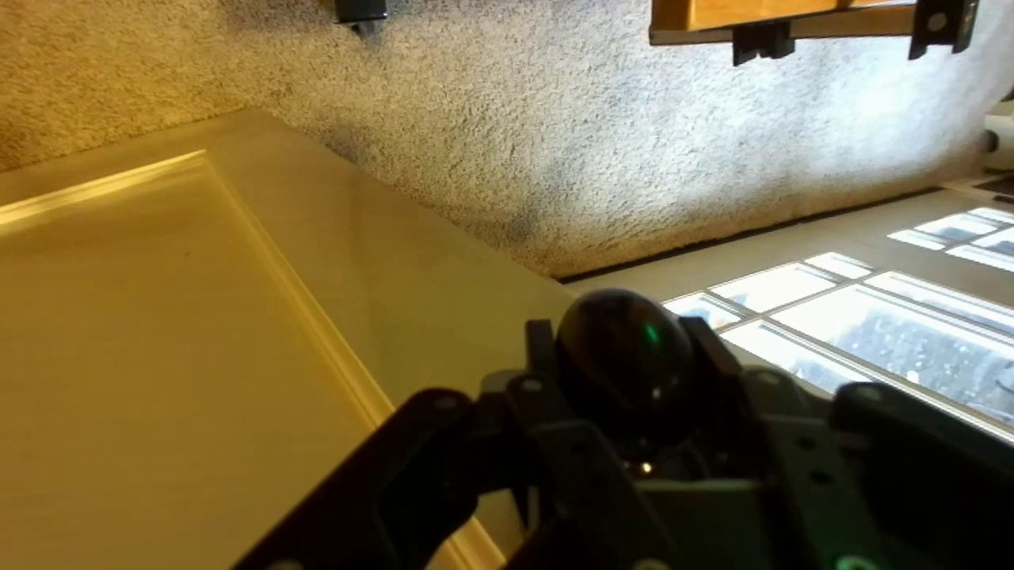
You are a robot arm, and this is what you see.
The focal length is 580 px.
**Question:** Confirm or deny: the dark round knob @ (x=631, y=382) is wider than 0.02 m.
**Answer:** Yep

